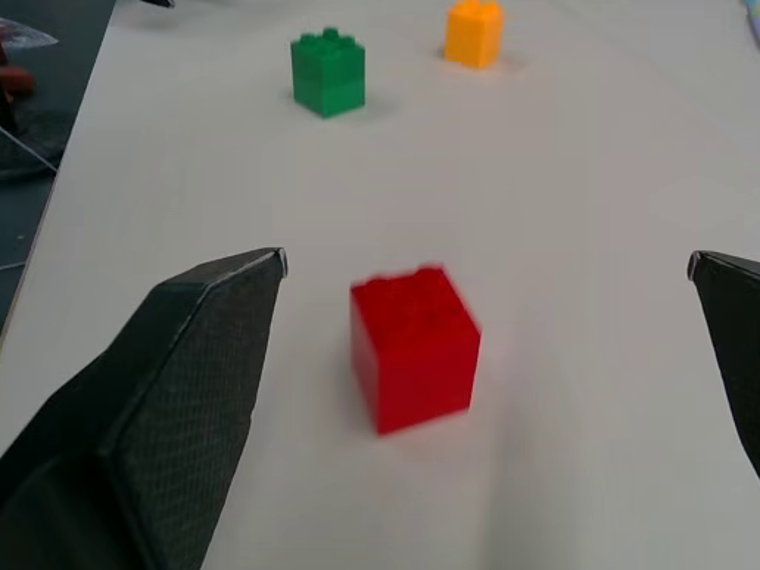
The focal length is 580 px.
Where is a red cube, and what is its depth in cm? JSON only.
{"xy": [413, 349], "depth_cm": 16.2}
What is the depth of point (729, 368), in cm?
8.8
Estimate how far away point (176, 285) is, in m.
0.07
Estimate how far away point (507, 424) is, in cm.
18.4
